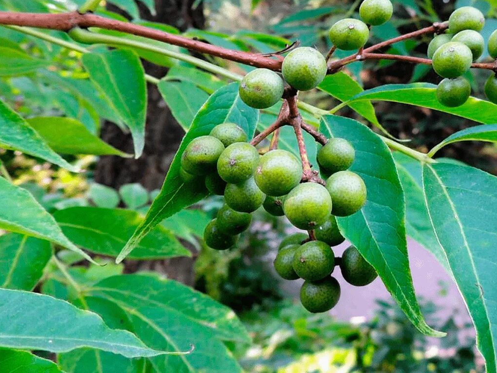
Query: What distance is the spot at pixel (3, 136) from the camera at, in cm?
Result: Depth: 19.2 cm.
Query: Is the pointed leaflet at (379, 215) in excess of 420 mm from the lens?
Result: no
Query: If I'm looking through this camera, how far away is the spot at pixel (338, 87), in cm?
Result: Roughly 22.3 cm.
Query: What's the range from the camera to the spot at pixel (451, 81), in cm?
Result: Looks like 18.7 cm.
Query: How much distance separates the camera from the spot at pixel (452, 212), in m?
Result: Looks like 0.178 m.
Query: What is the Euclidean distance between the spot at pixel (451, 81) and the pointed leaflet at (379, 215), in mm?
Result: Just about 41 mm.
